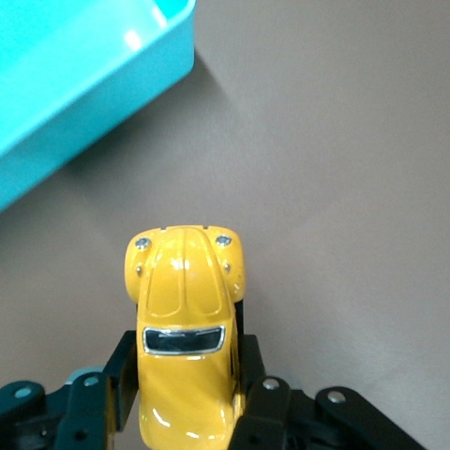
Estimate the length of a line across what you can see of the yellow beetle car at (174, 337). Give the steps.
True size: about 3.8 cm
Opposite edges: (137, 337), (237, 337)
Size in pixels = 237 - 137 = 100 px
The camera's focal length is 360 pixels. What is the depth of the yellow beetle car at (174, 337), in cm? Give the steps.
Depth = focal length * true size / size in pixels = 360 * 3.8 / 100 = 13.7 cm
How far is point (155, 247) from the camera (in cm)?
14.0
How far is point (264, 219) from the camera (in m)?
0.311
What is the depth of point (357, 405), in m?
0.104
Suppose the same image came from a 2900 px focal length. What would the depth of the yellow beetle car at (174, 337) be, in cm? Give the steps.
Depth = focal length * true size / size in pixels = 2900 * 3.8 / 100 = 110.2 cm
